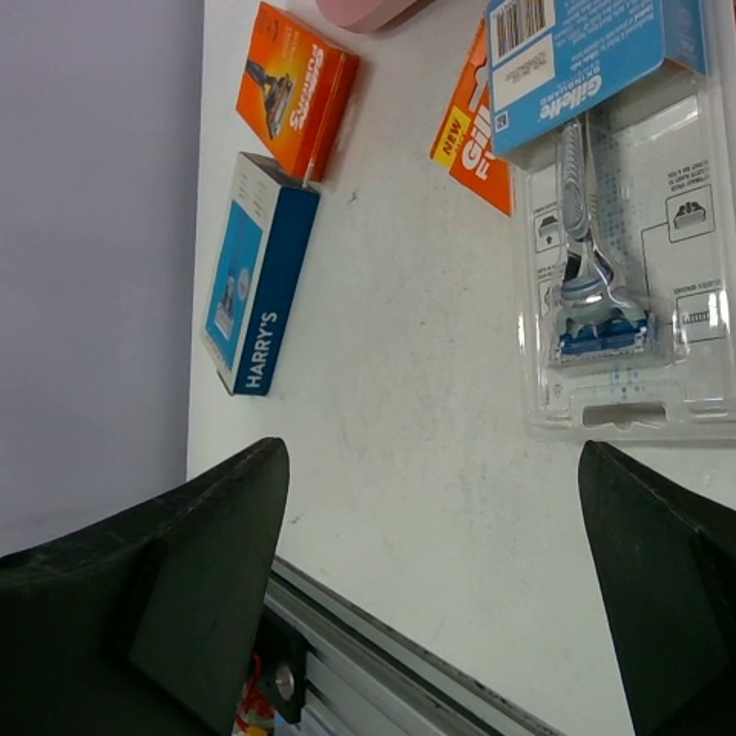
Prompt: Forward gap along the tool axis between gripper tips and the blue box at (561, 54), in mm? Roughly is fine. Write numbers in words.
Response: one hundred forty-seven millimetres

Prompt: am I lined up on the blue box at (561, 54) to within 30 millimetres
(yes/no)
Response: no

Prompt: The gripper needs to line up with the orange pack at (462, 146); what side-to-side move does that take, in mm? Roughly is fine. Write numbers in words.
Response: seventeen millimetres to the right

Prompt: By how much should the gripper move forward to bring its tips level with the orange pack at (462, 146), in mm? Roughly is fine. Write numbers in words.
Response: one hundred ninety-four millimetres

